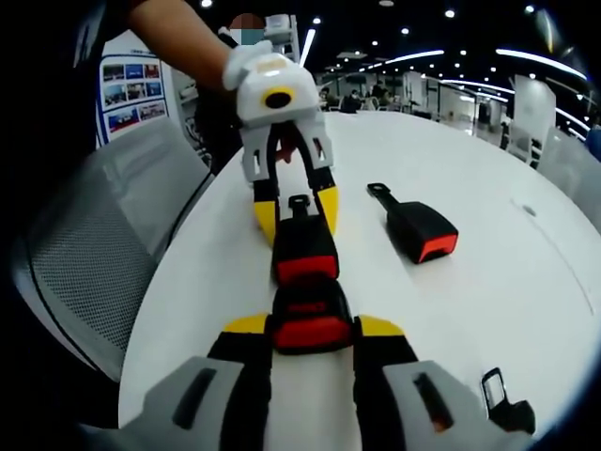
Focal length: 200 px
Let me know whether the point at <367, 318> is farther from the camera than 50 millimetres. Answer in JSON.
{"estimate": true}
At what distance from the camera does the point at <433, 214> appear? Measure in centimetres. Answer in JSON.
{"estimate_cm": 16.7}
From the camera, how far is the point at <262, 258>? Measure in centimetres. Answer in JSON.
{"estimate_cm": 18.9}
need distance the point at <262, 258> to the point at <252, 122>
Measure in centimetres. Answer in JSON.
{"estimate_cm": 13.4}
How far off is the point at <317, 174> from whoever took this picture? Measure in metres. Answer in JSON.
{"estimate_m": 0.191}
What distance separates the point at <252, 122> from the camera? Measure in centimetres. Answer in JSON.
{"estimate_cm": 16.6}
